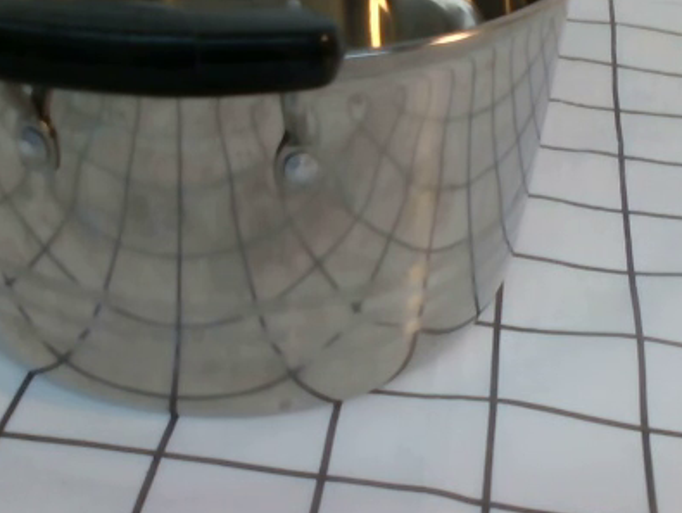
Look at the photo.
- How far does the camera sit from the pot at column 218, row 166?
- Approximately 9.8 inches
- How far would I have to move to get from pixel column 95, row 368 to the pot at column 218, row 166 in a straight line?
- Approximately 3.5 inches
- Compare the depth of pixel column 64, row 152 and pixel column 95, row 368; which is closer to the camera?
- Pixel column 64, row 152
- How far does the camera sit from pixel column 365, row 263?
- Approximately 11.3 inches
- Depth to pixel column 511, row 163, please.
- Approximately 12.2 inches
